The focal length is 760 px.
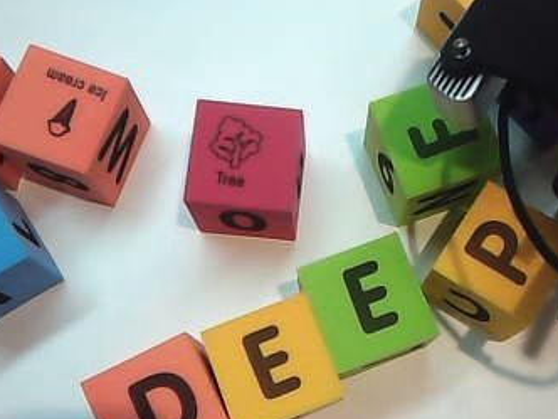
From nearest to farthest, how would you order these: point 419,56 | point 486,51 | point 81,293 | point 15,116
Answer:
1. point 486,51
2. point 15,116
3. point 81,293
4. point 419,56

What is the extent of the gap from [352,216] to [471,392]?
4.30 inches

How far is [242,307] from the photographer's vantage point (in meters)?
0.39

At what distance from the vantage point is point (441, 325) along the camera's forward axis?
380 mm

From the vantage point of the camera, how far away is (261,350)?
0.33 m

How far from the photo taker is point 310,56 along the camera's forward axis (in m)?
0.43

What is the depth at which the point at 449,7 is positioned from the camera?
15.17 inches

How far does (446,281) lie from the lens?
340 mm

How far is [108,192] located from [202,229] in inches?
1.96

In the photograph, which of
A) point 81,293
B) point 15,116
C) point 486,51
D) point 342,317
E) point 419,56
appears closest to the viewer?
point 486,51

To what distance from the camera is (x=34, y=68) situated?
37.4cm

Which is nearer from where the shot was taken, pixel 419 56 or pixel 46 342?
pixel 46 342

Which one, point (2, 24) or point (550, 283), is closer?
point (550, 283)

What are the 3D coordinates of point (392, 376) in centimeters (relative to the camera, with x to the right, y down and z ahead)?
(5.7, 8.3, 37.3)

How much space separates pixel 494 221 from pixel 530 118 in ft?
0.27

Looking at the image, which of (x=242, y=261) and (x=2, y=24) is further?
(x=2, y=24)

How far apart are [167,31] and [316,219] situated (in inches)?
5.31

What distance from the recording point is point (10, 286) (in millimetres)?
366

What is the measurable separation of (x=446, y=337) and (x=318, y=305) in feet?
0.27

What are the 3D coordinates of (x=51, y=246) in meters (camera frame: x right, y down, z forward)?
(-0.117, 0.020, 0.402)

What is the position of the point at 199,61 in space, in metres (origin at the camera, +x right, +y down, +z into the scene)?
(-0.043, -0.080, 0.429)

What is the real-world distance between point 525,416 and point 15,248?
25.4 cm

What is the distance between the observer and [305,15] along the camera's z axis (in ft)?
1.43
